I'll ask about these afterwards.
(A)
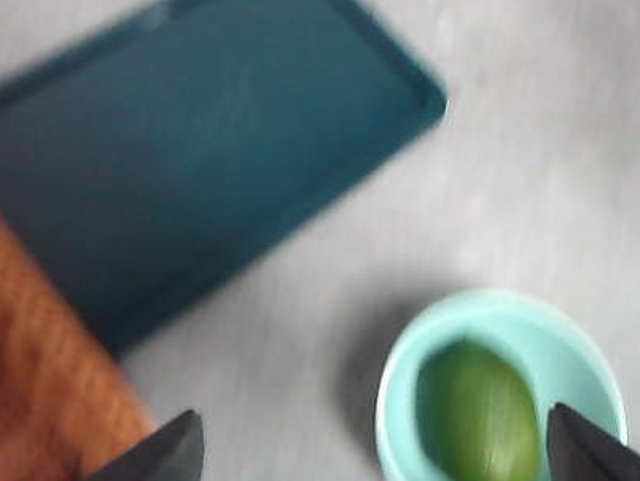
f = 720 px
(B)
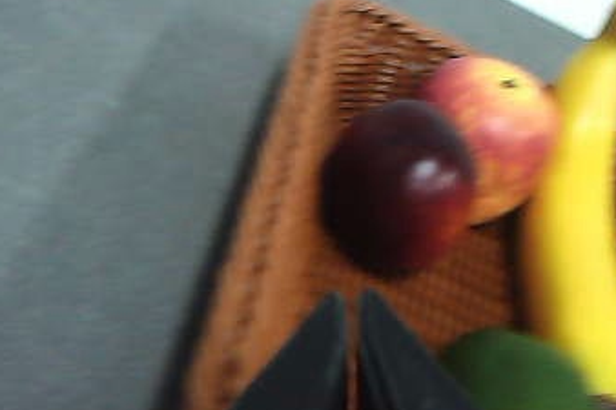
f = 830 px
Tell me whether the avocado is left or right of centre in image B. right
